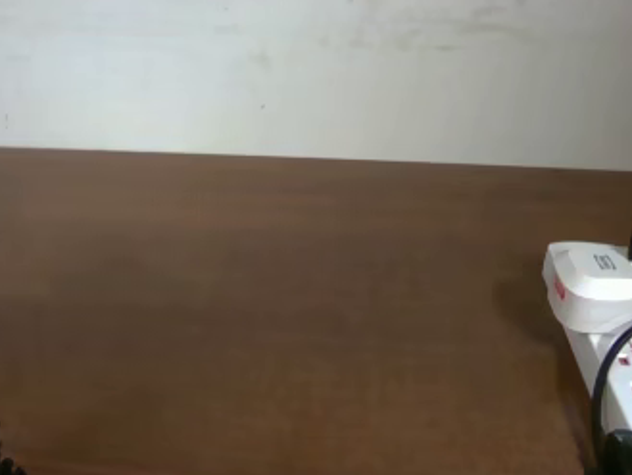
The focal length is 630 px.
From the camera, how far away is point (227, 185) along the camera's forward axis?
573mm

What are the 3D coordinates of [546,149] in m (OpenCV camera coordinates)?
(0.226, -0.087, 0.615)

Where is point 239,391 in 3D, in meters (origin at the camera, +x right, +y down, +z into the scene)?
(-0.042, 0.085, 0.344)

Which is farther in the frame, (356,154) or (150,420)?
(356,154)

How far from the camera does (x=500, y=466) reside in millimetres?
304

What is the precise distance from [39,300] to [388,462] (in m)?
0.254

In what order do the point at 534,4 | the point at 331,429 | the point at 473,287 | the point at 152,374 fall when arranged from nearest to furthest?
1. the point at 331,429
2. the point at 152,374
3. the point at 473,287
4. the point at 534,4

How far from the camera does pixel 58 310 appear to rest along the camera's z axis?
1.327 ft

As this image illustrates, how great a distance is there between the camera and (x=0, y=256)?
0.460 m

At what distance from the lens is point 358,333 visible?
39.1cm

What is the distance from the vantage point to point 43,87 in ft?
2.006

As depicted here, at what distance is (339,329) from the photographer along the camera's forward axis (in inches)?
15.52

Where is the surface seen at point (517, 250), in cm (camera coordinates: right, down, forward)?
(15.5, 1.0, 48.3)

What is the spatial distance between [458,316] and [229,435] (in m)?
0.171

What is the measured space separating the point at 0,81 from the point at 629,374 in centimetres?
59.9

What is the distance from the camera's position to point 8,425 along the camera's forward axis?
31.8 cm

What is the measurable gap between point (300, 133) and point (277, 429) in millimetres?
362

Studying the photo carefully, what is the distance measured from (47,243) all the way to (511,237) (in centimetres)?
36.5

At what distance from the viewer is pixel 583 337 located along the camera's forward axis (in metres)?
0.361

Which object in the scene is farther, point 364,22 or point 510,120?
point 510,120

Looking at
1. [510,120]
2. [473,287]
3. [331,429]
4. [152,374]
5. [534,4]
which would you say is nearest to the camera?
[331,429]
